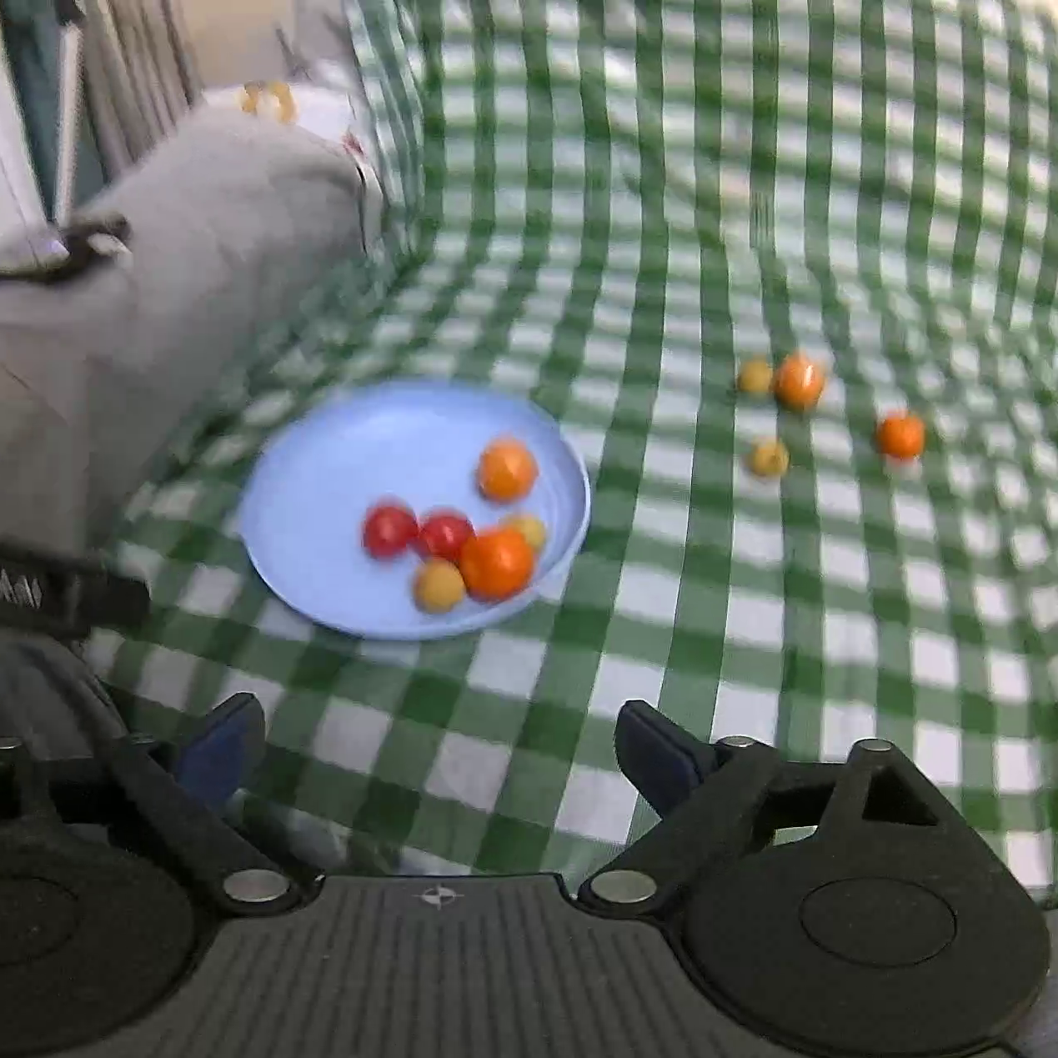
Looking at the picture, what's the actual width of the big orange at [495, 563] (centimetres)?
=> Something like 3.9 centimetres.
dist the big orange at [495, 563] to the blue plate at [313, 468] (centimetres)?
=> ~14.7 centimetres
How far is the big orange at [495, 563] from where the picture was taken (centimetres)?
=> Depth: 30.6 centimetres.
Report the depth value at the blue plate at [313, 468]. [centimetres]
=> It's about 38.7 centimetres away.
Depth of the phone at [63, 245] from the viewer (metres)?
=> I'd say 0.331 metres.
